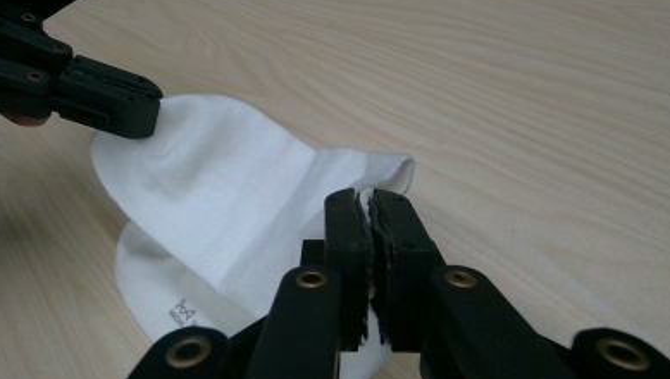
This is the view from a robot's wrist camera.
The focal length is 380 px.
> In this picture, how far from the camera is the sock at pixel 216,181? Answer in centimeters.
Looks like 19.0cm.
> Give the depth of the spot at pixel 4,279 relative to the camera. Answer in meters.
Around 0.224m.
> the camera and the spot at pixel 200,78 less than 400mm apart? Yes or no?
Yes.
